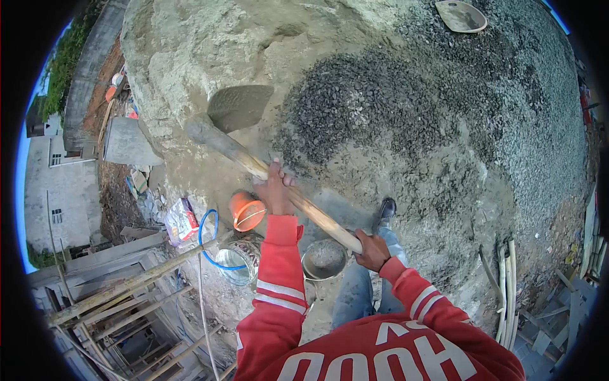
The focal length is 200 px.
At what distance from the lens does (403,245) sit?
1.250 meters

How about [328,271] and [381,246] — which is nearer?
[381,246]

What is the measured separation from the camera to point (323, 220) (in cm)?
43.8

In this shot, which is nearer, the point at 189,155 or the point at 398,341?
the point at 398,341

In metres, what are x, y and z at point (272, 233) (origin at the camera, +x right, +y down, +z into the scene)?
(-0.083, 0.079, 0.369)

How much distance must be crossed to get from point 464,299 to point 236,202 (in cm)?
210.4

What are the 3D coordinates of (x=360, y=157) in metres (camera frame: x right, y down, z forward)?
(0.296, -0.233, 1.241)

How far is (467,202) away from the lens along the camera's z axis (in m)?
1.127

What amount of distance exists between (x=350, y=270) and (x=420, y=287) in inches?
19.20

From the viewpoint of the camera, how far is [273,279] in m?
0.359

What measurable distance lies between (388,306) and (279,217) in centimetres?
47.6

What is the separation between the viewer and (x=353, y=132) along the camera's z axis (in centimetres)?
110.4

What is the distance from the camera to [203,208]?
1.721 m

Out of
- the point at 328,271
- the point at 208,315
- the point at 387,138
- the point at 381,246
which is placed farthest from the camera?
the point at 208,315

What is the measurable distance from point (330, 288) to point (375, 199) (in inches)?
31.61

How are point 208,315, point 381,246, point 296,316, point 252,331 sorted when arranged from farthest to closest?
point 208,315 → point 381,246 → point 296,316 → point 252,331

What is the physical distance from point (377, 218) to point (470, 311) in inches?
58.96

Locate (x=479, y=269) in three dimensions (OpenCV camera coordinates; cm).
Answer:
(139.8, 65.6, 111.1)

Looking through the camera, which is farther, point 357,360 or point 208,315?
point 208,315

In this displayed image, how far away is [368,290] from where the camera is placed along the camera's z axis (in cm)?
72.9

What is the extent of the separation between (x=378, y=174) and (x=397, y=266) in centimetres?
90.3

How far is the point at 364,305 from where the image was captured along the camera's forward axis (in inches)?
23.01

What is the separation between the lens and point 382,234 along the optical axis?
42.24 inches
